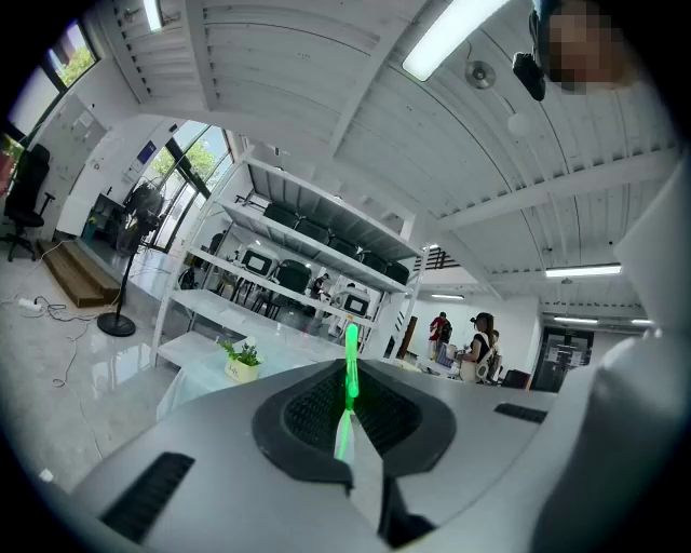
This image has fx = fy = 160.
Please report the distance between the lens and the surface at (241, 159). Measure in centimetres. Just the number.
106.0

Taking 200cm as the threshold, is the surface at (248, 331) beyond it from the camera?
No.

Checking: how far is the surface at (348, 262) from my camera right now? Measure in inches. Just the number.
52.2

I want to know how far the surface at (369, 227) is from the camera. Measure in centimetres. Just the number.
157.8

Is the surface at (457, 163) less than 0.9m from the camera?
No.

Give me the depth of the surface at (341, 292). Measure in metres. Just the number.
1.552

